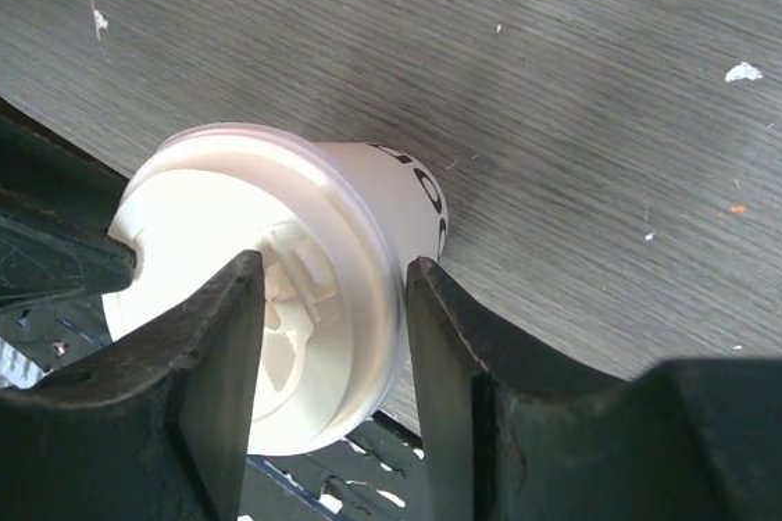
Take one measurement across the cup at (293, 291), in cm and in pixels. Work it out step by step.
Physical span ≈ 8.2 cm
Opposite edges: (110, 228), (404, 329)
Apparent span = sqrt((404 - 110)^2 + (329 - 228)^2) = 311 px
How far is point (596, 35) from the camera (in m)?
0.215
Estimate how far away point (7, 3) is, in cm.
32.4
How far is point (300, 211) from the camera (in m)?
0.138
